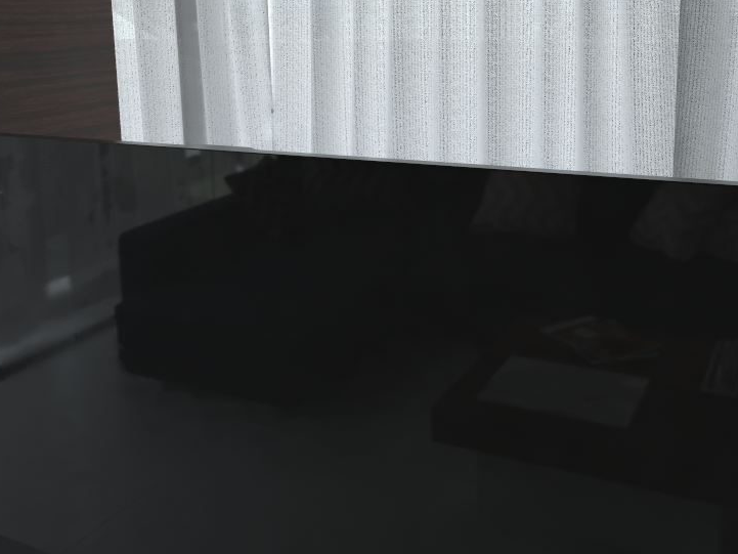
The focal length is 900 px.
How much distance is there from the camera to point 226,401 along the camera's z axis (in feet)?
3.56

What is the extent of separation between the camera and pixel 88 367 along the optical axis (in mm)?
1178

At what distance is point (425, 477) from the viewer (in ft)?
3.24

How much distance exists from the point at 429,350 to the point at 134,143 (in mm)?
420

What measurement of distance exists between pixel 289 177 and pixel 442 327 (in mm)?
225

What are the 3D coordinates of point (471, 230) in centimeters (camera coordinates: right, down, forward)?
(10, -5, 88)

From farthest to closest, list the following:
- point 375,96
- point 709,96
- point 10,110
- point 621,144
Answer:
point 375,96
point 621,144
point 709,96
point 10,110

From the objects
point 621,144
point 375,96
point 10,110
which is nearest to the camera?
point 10,110

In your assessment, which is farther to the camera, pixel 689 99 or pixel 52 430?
pixel 689 99

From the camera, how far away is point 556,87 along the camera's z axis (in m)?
2.16

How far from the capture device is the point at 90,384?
1184 millimetres

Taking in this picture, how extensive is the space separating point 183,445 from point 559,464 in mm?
470

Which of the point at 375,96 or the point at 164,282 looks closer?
the point at 164,282

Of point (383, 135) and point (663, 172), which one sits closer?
point (663, 172)

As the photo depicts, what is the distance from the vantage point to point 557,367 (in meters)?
0.88

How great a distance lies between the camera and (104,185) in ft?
3.55

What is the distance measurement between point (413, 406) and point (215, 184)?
1.06ft

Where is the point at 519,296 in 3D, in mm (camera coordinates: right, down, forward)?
(144, 18, 879)

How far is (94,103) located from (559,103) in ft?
3.57

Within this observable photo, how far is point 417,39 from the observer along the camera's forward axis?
2.29 meters

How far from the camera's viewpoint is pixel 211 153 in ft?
3.27

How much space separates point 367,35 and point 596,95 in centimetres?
63

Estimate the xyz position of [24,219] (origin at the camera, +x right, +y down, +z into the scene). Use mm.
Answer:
(-447, -74, 1161)
